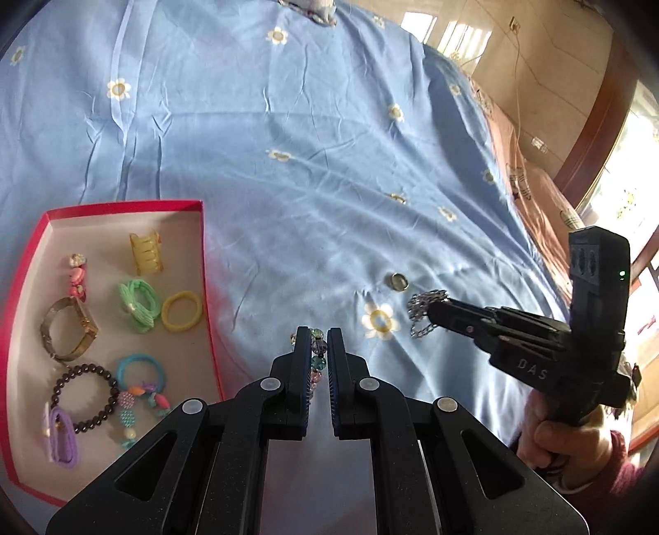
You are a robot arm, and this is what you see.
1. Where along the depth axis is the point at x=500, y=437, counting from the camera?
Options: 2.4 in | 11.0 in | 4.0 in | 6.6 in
6.6 in
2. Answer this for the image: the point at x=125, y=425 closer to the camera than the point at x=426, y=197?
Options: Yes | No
Yes
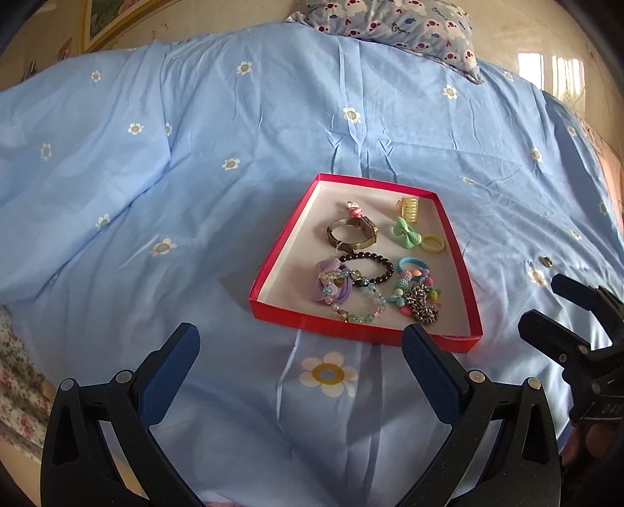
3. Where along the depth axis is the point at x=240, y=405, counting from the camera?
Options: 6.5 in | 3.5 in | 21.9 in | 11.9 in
6.5 in
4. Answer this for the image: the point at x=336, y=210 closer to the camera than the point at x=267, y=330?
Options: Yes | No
No
